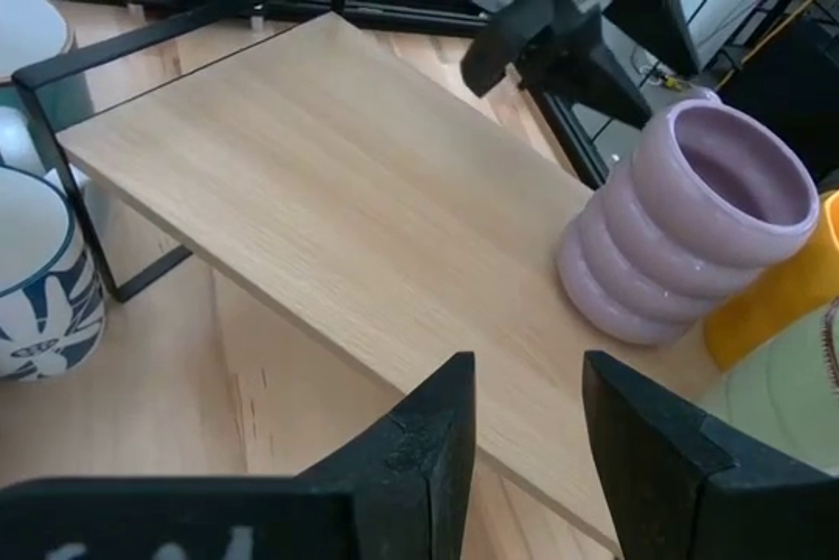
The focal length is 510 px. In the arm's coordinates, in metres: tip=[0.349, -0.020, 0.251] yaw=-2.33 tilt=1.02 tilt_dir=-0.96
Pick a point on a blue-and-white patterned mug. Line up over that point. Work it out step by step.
Blue-and-white patterned mug: at (47, 282)
Going straight down, the gripper lands at: (417, 499)
Gap right in the image ≈ -0.181 m
Gap up in the image ≈ 0.090 m
Image right, in the arm's axes = (cos(yaw), sin(yaw)) = (cos(-2.33), sin(-2.33)) = (-0.688, -0.725)
Image up, in the arm's axes = (-sin(yaw), cos(yaw)) = (0.725, -0.688)
Move = gap right × image right + gap up × image up = -0.181 × (-0.688, -0.725) + 0.090 × (0.725, -0.688) = (0.190, 0.069) m
New position = tip + move = (0.349, -0.020) + (0.190, 0.069) = (0.539, 0.049) m
Distance to move = √(0.190² + 0.069²) = 0.202 m
Lined up before the move (within 0.02 m)? 0.202 ≥ 0.02, so no
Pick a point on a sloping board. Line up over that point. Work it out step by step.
Sloping board: at (333, 179)
Going straight down, the gripper lands at: (417, 499)
Gap right in the image ≈ -0.062 m
Gap up in the image ≈ 0.157 m
Image right, in the arm's axes = (cos(yaw), sin(yaw)) = (cos(-2.33), sin(-2.33)) = (-0.688, -0.725)
Image up, in the arm's axes = (-sin(yaw), cos(yaw)) = (0.725, -0.688)
Move = gap right × image right + gap up × image up = -0.062 × (-0.688, -0.725) + 0.157 × (0.725, -0.688) = (0.156, -0.063) m
New position = tip + move = (0.349, -0.020) + (0.156, -0.063) = (0.505, -0.083) m
Distance to move = √(0.156² + (-0.063)²) = 0.168 m
Lined up before the move (within 0.02 m)? 0.168 ≥ 0.02, so no
